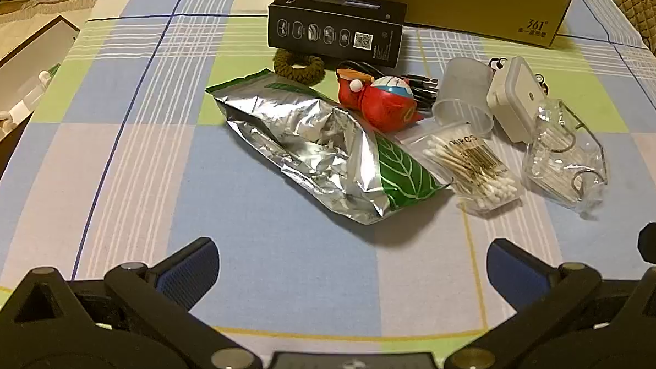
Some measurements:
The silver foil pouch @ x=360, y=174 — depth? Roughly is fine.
28 cm

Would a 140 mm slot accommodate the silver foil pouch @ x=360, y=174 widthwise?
yep

